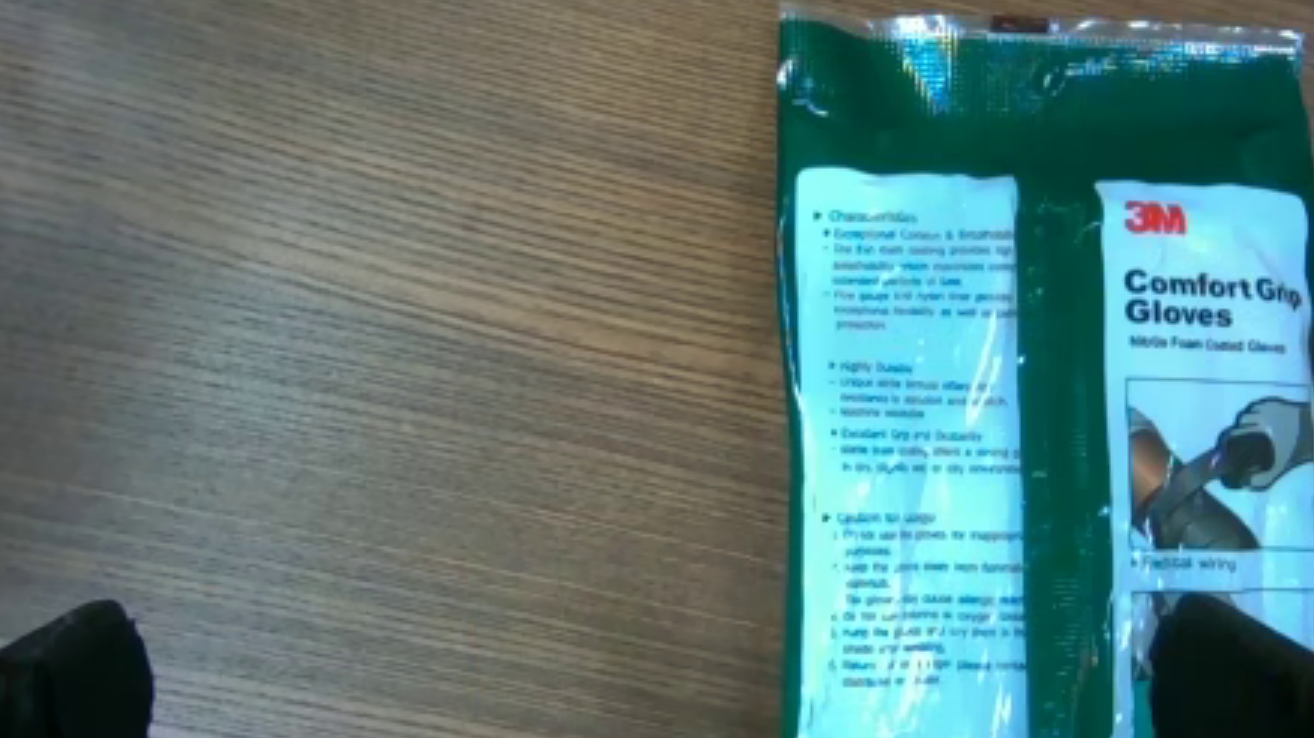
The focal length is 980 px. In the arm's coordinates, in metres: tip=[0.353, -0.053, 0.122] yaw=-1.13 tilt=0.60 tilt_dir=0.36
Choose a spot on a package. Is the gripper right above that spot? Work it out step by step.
Package: at (1051, 235)
Going straight down, the gripper lands at: (620, 538)
Offset right in the picture ≈ 0.100 m
Offset up in the picture ≈ 0.071 m
Picture right, in the arm's axes = (cos(yaw), sin(yaw)) = (cos(-1.13), sin(-1.13)) = (0.427, -0.904)
Picture up, in the arm's axes = (-sin(yaw), cos(yaw)) = (0.904, 0.427)
Move = offset right * picture right + offset up * picture up = 0.100 * (0.427, -0.904) + 0.071 * (0.904, 0.427) = (0.107, -0.060) m
Goal = tip + move = (0.353, -0.053) + (0.107, -0.060) = (0.460, -0.113) m
Distance to move = sqrt(0.107^2 + (-0.060)^2) = 0.123 m
Lined up (within 0.02 m)? 0.123 >= 0.02, so no
